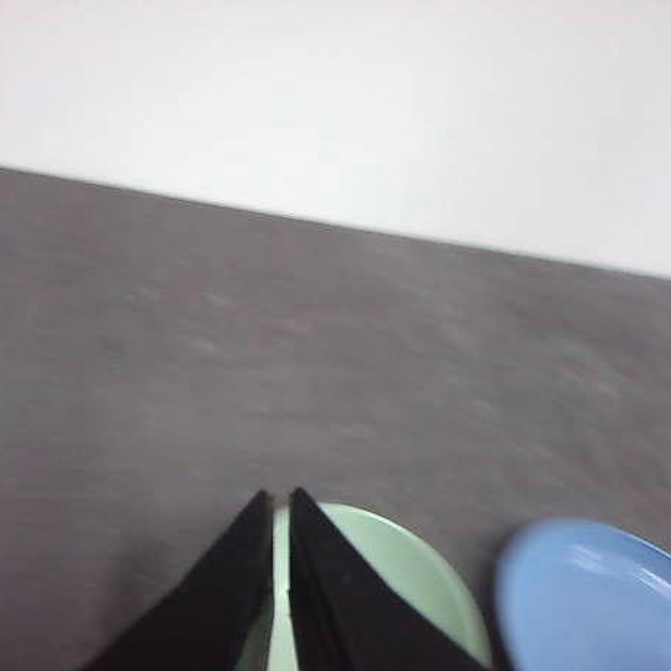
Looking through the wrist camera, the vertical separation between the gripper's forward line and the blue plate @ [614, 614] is 254 mm down.
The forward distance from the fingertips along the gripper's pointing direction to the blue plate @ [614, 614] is 254 mm.
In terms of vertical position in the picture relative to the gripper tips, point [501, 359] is further up.
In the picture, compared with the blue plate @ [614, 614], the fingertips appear higher.
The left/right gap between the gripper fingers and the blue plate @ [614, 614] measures 224 mm right.
